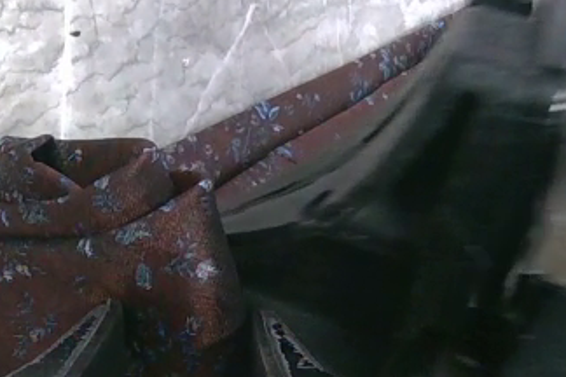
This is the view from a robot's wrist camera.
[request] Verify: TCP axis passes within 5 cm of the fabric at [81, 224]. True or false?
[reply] True
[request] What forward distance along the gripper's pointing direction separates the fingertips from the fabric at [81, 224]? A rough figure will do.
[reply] 1 cm
